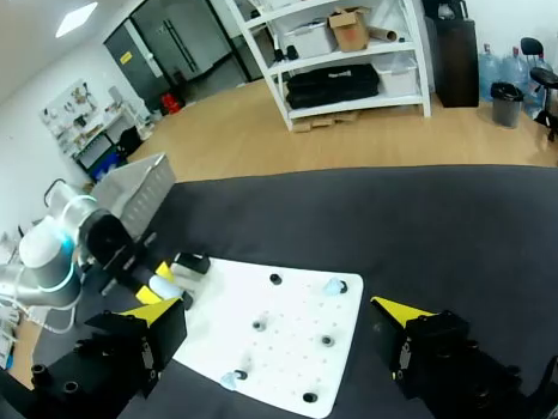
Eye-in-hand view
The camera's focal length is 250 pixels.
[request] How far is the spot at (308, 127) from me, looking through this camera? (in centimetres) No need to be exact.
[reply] 192 centimetres
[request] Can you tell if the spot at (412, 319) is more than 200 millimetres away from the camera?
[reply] no
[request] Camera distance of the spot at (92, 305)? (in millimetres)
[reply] 417 millimetres
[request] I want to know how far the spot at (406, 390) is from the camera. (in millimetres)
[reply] 60 millimetres
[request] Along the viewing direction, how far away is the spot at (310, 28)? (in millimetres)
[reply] 1314 millimetres
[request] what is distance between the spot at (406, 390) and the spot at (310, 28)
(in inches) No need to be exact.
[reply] 69 inches
